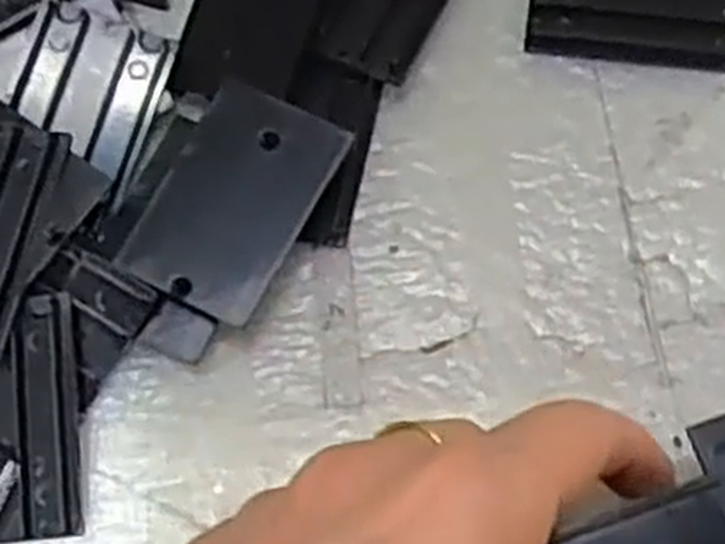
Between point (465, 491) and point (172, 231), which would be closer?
point (465, 491)

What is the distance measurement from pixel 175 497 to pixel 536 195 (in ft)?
0.374

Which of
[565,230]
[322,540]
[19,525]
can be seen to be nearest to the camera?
[322,540]

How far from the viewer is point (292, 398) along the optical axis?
0.878ft

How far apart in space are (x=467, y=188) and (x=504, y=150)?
0.048 ft

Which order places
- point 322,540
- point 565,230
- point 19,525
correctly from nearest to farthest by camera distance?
1. point 322,540
2. point 19,525
3. point 565,230

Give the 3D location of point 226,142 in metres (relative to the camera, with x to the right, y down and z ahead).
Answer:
(-0.033, -0.031, 0.275)

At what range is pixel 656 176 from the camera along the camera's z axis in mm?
284

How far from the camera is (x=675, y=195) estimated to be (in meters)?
0.282

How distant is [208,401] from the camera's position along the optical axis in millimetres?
268

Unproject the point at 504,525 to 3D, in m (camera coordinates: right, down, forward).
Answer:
(0.023, 0.041, 0.182)

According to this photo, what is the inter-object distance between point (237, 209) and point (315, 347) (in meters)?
0.038

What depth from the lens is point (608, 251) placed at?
27.7cm

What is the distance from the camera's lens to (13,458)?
25.4cm

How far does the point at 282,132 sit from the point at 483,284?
0.201 ft

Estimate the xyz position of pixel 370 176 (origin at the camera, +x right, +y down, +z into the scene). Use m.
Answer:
(0.002, -0.024, 0.288)

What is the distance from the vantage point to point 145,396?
0.884 ft

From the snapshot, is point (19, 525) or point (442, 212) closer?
point (19, 525)

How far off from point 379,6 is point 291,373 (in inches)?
3.92

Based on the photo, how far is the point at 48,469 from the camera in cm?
25.6

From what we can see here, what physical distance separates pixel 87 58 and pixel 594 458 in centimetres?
16.3

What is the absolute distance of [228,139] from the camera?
0.275 m
